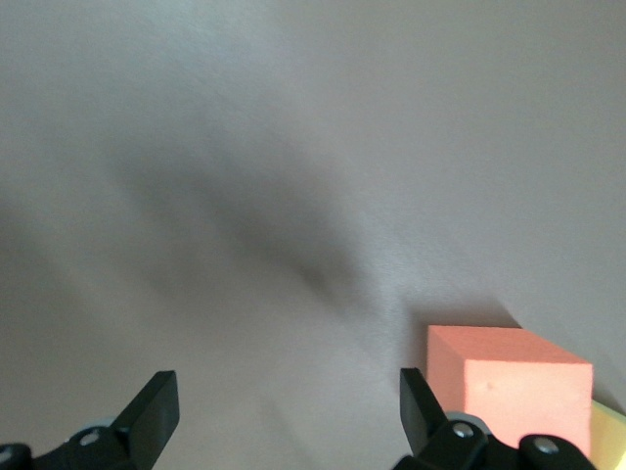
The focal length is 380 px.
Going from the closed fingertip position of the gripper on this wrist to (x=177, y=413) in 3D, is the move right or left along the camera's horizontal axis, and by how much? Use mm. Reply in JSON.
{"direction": "left", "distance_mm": 44}

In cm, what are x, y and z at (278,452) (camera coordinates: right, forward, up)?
(-2.3, 23.4, -13.5)

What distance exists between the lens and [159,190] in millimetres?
231

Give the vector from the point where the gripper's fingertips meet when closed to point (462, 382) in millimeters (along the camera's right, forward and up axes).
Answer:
(80, 13, -9)

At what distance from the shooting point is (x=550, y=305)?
0.23 metres

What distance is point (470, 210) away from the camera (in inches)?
9.07

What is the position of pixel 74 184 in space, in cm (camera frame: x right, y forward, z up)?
(-14.8, 23.1, 3.2)

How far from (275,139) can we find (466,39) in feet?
0.43

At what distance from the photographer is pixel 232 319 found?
23.2 centimetres

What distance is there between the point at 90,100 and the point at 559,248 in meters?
0.30

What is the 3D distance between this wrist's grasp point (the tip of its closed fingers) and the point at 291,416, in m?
0.09

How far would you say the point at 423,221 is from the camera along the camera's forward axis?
231mm

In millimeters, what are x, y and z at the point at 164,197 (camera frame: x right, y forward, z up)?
(-92, 231, 24)

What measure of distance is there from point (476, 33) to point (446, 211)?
0.11 meters

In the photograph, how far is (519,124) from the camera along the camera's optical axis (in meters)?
0.23

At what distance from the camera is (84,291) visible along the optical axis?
23.2 centimetres

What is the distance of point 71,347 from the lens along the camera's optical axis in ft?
0.76

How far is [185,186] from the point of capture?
230 mm

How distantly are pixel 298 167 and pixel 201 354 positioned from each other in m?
0.13

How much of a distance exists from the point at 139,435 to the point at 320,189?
15.7 cm

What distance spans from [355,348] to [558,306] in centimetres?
12.7

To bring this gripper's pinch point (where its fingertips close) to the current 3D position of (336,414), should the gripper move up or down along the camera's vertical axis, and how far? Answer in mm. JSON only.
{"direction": "down", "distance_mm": 51}
